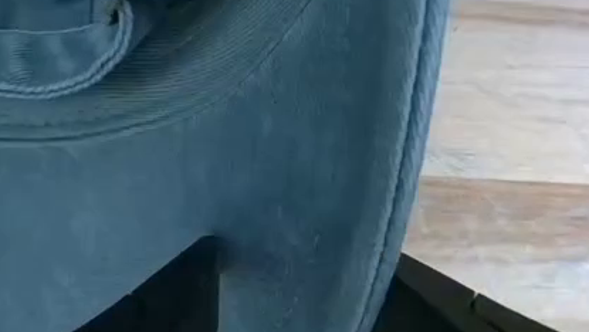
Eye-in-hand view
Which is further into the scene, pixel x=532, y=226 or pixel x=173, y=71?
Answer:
pixel x=532, y=226
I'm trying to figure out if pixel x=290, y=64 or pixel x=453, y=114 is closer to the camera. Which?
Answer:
pixel x=290, y=64
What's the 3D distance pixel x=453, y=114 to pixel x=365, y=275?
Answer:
about 0.064 m
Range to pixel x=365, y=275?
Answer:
about 0.095 m
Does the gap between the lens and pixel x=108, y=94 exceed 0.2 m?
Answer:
no
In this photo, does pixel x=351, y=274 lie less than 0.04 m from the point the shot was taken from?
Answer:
no
